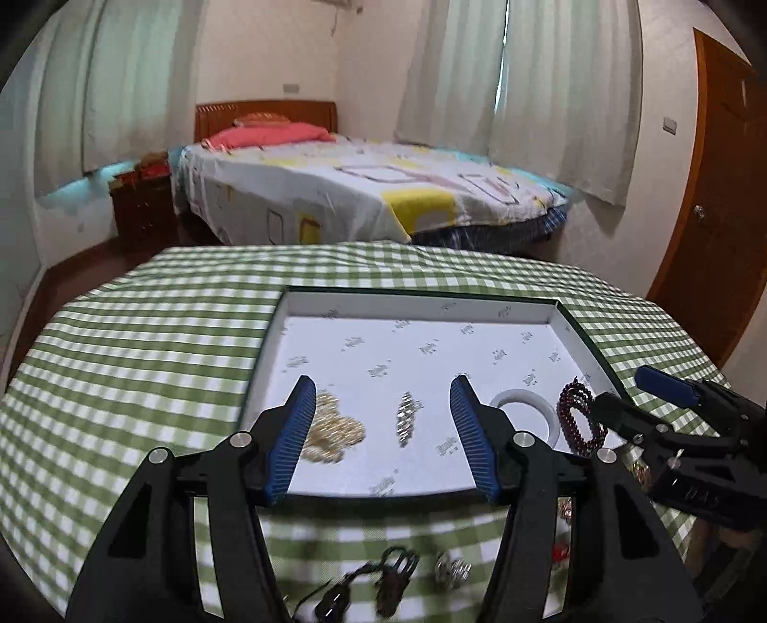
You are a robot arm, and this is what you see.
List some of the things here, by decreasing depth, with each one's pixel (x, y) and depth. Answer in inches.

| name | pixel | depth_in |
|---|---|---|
| red pillow | [262, 119] | 66.7 |
| red pillow | [236, 137] | 60.8 |
| wooden nightstand | [145, 215] | 54.7 |
| bed | [345, 189] | 22.5 |
| white ring bangle | [529, 398] | 9.3 |
| black cord necklace | [575, 395] | 9.2 |
| silver earring | [407, 409] | 9.0 |
| gold brooch | [330, 432] | 7.5 |

